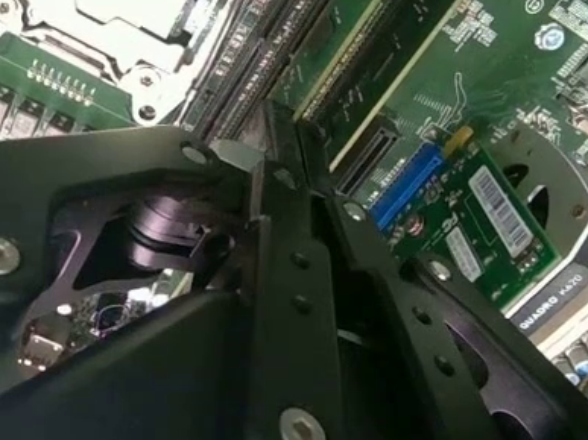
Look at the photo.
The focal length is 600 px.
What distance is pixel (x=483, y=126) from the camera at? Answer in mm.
~197 mm

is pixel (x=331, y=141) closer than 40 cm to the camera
Yes

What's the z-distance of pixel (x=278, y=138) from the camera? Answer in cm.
~14.8 cm

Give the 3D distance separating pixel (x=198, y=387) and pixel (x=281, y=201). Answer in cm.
~5.0 cm

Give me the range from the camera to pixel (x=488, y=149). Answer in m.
~0.180 m

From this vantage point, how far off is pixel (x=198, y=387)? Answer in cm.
~7.2 cm

